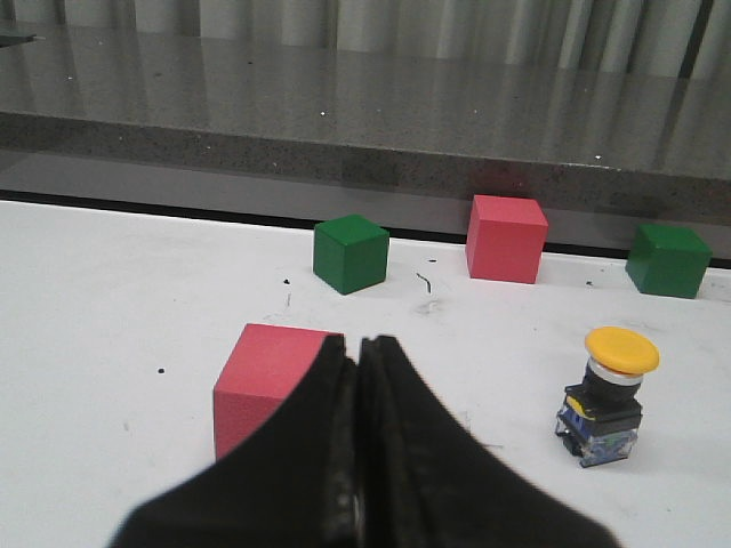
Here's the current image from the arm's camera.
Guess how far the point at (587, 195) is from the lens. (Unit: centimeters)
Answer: It's 54.4 cm away.
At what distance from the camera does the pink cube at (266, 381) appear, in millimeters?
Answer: Roughly 286 mm from the viewpoint.
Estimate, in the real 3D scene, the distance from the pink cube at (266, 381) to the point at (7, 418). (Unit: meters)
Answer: It comes to 0.167 m.
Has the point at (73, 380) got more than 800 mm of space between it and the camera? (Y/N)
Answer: N.
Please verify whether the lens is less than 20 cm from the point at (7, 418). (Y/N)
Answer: N.
